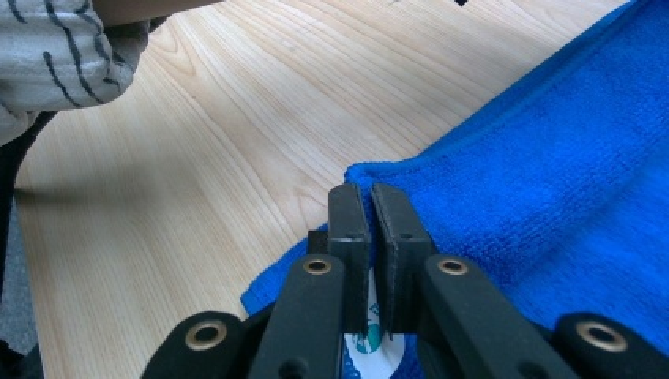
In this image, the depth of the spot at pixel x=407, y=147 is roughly 188mm.
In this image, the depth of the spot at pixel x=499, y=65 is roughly 221mm.
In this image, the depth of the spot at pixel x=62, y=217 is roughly 185mm.
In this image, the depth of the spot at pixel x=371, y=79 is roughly 226mm.
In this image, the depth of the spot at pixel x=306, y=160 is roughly 190mm.
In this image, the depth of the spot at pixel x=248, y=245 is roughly 163mm.
